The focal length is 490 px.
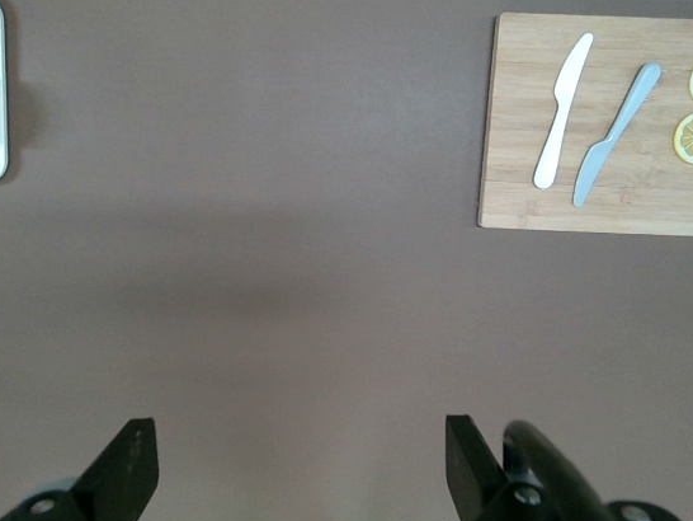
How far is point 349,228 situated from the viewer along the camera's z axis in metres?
0.593

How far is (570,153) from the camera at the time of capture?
22.37 inches

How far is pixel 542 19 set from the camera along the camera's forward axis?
1.770ft

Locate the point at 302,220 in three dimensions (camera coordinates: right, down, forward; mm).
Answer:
(-53, -48, 590)

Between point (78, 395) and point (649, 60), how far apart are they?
0.804m

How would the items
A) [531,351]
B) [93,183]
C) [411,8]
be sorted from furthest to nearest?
[531,351]
[93,183]
[411,8]

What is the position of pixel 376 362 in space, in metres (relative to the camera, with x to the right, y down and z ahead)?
(0.038, 0.130, 0.630)

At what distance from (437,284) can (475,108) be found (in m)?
0.212

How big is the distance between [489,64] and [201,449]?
0.601 metres

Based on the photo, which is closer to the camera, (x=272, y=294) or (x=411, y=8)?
(x=411, y=8)

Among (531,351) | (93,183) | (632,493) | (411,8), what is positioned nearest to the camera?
(411,8)

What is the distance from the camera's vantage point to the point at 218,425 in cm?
64.5

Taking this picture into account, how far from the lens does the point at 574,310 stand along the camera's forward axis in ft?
2.033

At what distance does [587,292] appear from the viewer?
615mm

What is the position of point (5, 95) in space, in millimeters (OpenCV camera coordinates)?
(-397, -191, 550)

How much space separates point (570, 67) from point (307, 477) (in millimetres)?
602

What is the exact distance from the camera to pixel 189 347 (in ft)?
2.040

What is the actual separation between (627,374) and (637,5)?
0.442 meters

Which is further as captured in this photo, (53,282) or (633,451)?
(633,451)

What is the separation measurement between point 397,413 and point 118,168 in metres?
0.463

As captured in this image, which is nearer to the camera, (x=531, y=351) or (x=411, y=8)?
(x=411, y=8)

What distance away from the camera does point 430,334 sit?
0.624 m

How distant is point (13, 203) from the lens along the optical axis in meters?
0.580
